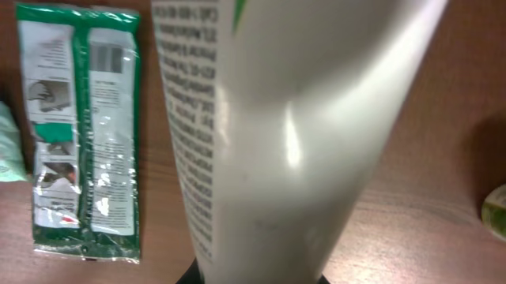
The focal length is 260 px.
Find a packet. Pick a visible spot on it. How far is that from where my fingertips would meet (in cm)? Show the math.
Where the fingertips would meet: pixel (250, 235), depth: about 9.5 cm
Packet: pixel (80, 52), depth: about 27.9 cm
Forward = object depth - fingertip depth = 27.9 - 9.5 = 18.4 cm
Right of the fingertips: about -18.7 cm
Down from the fingertips: about -13.3 cm
Total distance = sqrt(forward^2 + right^2 + down^2) = sqrt(18.4^2 + (-18.7)^2 + (-13.3)^2) = 29.4 cm
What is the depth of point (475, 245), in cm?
29.0
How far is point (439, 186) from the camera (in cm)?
28.4
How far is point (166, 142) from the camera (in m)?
0.305
